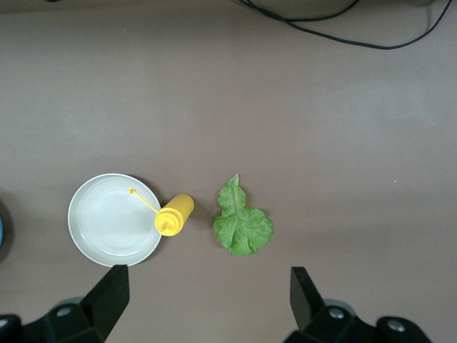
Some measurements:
Reading this image like a line of English text, which would you reach first, the leaf or the yellow squeeze bottle at column 173, row 214?
The yellow squeeze bottle
A vertical partition drawn in the image halfway between the yellow squeeze bottle at column 173, row 214 and the leaf splits the picture in two. Which part holds the yellow squeeze bottle at column 173, row 214: right or left?
Left
